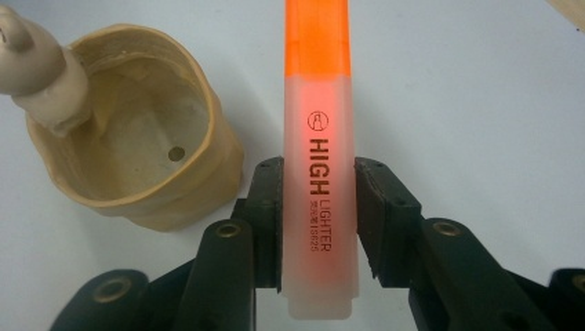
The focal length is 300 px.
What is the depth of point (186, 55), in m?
0.12
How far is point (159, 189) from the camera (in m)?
0.10
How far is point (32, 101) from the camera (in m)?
0.10
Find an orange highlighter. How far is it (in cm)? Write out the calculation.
Pixel: (319, 237)
Edges: (284, 159), (353, 159)
Size in pixels = 353 − 284 = 69 px
Actual size ≈ 2.0 cm
Depth = focal length × actual size ÷ size in pixels = 300 × 2.0 ÷ 69 = 8.7 cm
